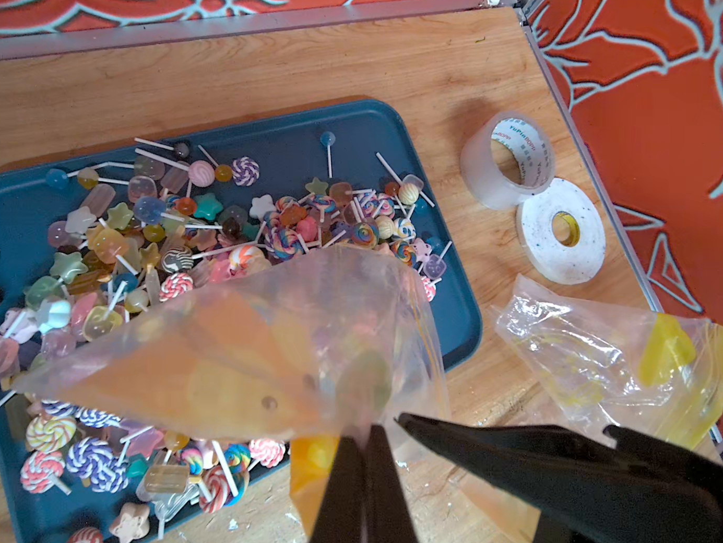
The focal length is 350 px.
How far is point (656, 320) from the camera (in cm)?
31.5
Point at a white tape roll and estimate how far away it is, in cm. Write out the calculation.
Location: (510, 128)
Edge pixels: (472, 193), (543, 132)
Apparent size = sqrt((543 - 472)**2 + (193 - 132)**2) = 94 px
Actual size ~ 10.3 cm
Distance = focal length * actual size / apparent size = 350 * 10.3 / 94 = 38.4 cm
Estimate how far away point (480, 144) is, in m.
0.380
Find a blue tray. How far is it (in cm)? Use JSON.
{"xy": [2, 215], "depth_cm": 26.8}
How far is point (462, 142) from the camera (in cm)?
41.6
